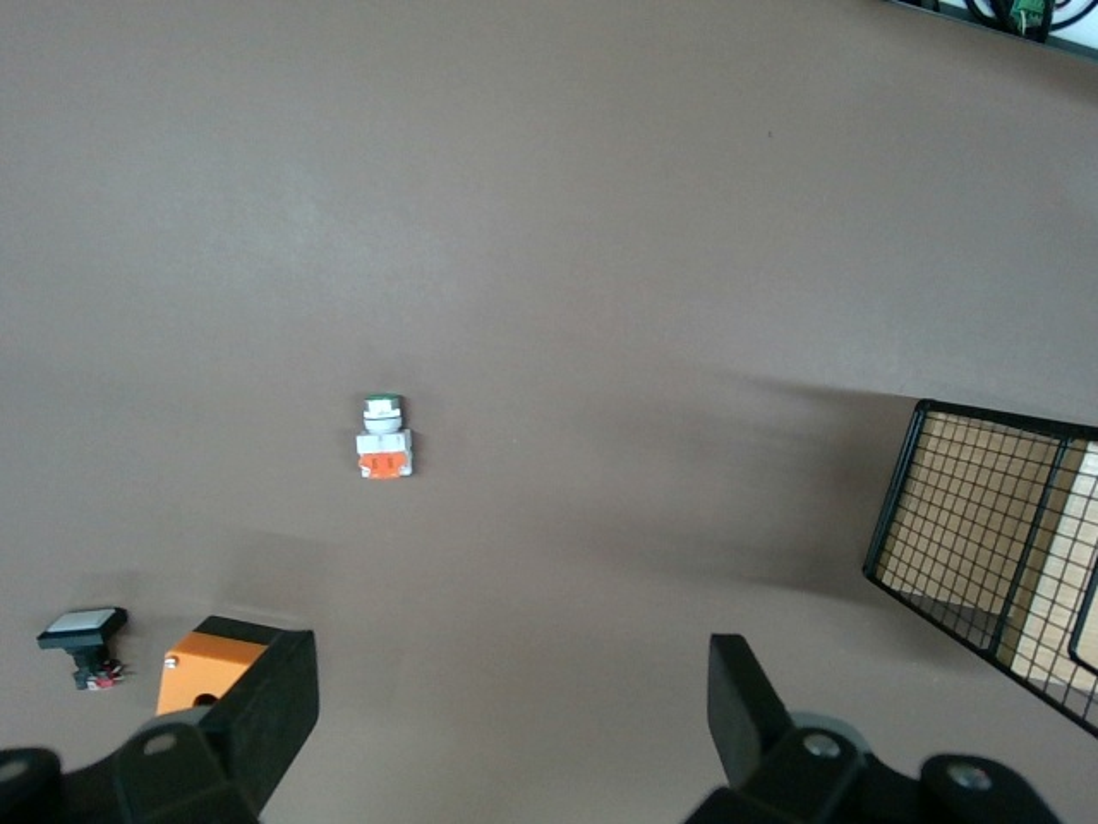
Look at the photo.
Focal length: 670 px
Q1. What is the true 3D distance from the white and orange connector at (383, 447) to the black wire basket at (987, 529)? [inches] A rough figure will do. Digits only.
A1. 17

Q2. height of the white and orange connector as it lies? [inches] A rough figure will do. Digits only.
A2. 1

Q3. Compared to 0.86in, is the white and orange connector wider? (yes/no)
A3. Yes

